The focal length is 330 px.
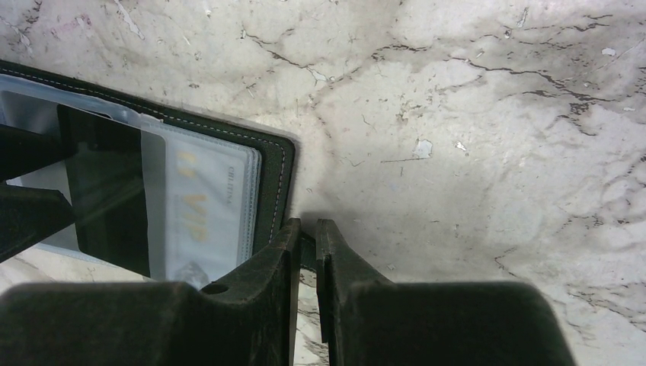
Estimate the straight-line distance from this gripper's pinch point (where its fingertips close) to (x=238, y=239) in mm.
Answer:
36

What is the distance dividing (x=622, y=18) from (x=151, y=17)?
162 millimetres

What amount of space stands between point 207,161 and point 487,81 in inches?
4.51

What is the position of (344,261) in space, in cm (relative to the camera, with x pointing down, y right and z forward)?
(2.1, 0.5, 9.4)

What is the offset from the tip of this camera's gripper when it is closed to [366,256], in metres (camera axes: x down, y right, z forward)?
(0.015, 0.026, 0.005)

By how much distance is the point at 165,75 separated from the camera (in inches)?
5.44

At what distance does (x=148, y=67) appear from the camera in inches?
5.45

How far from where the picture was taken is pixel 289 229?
0.126 m

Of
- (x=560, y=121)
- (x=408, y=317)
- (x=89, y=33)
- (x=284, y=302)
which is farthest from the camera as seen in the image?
(x=89, y=33)

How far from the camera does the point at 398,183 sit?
0.136 meters

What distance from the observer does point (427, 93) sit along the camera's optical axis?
11.9cm

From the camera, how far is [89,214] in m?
0.169

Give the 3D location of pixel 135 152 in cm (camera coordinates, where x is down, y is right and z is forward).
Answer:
(-1.5, -8.6, 14.8)

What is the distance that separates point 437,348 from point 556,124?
11.6 centimetres

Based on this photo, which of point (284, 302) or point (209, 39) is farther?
point (209, 39)

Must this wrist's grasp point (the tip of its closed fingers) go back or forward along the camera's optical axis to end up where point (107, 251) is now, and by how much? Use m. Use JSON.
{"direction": "forward", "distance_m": 0.028}

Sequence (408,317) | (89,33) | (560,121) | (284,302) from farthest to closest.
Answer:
1. (89,33)
2. (560,121)
3. (284,302)
4. (408,317)

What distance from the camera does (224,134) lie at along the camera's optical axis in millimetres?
140

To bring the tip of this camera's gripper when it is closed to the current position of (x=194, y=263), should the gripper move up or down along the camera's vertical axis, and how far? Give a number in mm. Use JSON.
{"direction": "down", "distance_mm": 22}

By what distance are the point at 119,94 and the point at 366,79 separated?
0.358 ft

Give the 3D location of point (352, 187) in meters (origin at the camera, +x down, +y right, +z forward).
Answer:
(0.001, 0.011, 0.141)

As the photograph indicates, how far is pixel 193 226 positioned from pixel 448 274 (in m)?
0.122

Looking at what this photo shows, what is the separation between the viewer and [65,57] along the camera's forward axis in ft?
0.474

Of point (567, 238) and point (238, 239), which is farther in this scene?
point (238, 239)

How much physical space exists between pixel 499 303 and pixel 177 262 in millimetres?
171

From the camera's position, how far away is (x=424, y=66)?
116 mm

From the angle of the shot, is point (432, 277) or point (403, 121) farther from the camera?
point (432, 277)
